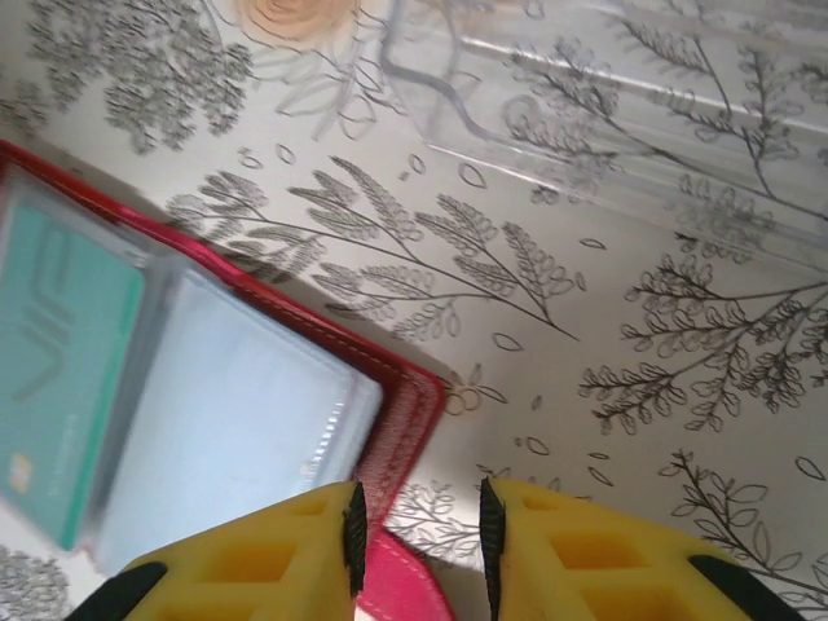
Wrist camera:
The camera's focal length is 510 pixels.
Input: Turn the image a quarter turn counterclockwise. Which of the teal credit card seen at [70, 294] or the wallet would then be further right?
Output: The wallet
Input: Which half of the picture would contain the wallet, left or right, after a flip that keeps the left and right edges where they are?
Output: Left
